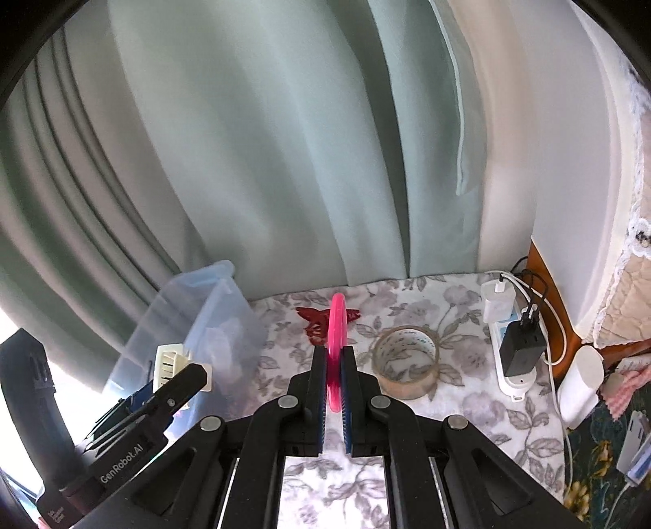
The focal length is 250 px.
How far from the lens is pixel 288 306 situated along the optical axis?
0.511 metres

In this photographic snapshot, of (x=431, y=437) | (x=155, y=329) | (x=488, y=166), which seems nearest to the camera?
(x=431, y=437)

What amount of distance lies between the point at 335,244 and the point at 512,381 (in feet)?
1.112

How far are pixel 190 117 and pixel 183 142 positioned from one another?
4.3 centimetres

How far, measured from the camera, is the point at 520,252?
0.354m

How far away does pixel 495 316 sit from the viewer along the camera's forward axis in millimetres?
286

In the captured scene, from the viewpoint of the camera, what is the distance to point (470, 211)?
0.324 m

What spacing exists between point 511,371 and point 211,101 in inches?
19.91

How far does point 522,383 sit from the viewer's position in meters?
0.221

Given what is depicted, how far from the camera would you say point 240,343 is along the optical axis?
15.43 inches

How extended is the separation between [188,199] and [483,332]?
523mm

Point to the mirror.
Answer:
[337, 337]

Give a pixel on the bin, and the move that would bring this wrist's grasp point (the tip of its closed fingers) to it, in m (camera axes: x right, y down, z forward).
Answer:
[203,309], offset (-0.174, -0.004, 0.185)

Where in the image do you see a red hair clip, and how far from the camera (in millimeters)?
(313, 321), 420 millimeters

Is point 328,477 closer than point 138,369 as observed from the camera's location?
Yes

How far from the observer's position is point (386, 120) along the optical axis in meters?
0.238

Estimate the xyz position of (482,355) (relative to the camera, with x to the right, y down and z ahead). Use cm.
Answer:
(21.6, 9.8, 29.5)

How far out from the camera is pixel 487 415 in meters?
0.234

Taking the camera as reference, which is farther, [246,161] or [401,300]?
[401,300]

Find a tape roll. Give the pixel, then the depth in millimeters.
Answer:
(407,361), 336 millimeters

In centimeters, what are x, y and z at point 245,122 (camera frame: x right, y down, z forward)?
(-11.0, -21.4, 26.4)
